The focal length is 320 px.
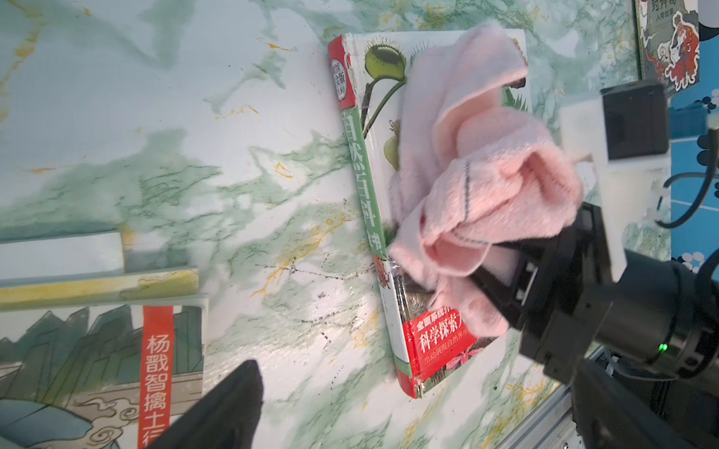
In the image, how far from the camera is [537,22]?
29.4 centimetres

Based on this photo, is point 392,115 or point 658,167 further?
point 392,115

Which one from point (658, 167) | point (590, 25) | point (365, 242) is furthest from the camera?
point (590, 25)

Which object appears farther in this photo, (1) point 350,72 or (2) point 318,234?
(2) point 318,234

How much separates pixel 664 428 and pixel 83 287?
220 mm

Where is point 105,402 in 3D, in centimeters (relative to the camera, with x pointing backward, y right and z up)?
(-17.7, -11.5, -7.6)

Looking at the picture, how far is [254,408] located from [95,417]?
11.8 cm

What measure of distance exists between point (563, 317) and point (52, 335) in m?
0.241

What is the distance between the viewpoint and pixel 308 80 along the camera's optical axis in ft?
0.696

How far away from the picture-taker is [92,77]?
17.1 centimetres

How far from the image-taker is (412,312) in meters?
0.243

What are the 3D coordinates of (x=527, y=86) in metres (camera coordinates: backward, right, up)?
(-0.296, 0.173, 0.133)

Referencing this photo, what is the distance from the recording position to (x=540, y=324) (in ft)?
0.572

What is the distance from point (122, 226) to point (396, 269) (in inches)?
6.19

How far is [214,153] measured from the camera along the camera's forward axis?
0.645 ft

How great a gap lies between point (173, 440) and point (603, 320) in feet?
0.601

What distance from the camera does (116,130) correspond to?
178 millimetres

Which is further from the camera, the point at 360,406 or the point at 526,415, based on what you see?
the point at 526,415

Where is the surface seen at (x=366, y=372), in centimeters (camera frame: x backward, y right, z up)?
(-26.3, 0.9, -10.8)

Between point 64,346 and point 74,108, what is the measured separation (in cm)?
10.1

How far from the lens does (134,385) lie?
0.180 m

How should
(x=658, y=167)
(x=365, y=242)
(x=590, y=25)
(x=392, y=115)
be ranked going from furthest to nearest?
(x=590, y=25) > (x=365, y=242) > (x=392, y=115) > (x=658, y=167)

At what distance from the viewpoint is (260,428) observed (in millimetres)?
232
